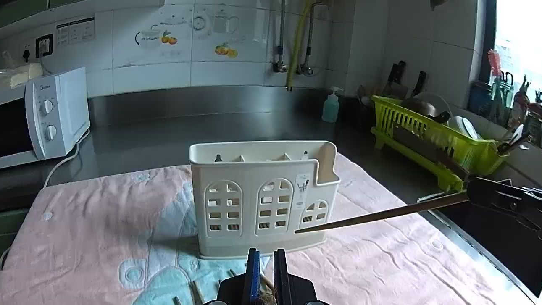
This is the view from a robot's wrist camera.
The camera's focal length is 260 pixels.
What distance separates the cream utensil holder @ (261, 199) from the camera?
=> Its depth is about 30.9 centimeters.
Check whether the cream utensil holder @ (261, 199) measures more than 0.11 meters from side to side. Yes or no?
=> Yes.
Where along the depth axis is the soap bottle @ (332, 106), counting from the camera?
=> About 107.2 centimeters.
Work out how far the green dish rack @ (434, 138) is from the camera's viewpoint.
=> I'd estimate 63.5 centimeters.
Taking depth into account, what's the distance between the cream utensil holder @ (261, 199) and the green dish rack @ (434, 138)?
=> 61.2 centimeters
